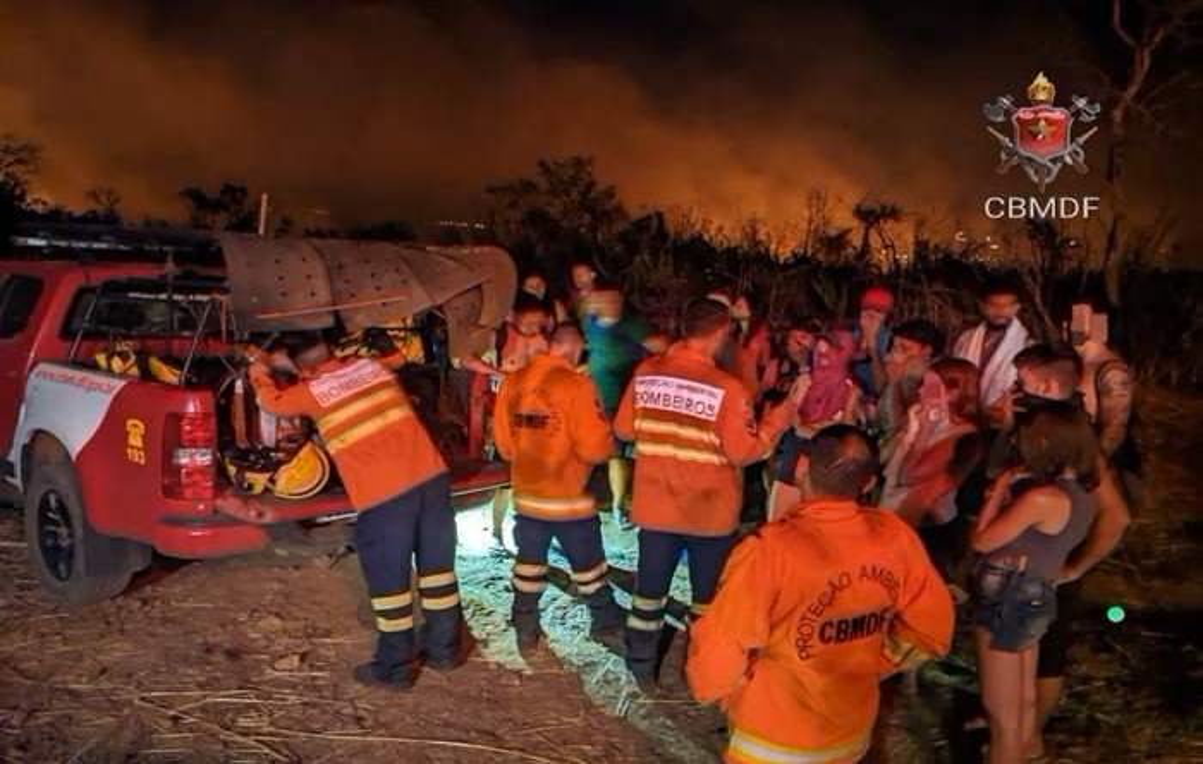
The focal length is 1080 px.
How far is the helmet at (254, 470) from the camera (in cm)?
543.0
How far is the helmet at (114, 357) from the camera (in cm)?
598.8
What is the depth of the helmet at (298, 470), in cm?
544.9
